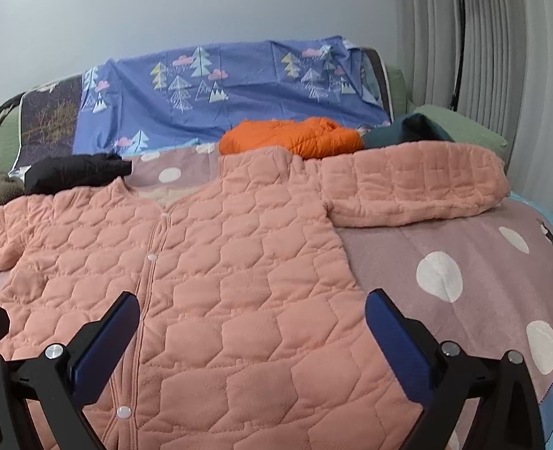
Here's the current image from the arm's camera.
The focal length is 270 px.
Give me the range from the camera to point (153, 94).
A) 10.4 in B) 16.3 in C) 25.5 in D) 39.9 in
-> D)
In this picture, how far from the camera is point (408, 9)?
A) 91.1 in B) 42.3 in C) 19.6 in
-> B)
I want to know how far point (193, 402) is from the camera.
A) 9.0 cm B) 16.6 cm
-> B)
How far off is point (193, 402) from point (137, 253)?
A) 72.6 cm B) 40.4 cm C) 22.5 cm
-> C)
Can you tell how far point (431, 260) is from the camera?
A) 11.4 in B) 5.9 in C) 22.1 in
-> A)
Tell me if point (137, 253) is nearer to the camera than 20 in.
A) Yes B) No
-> A)
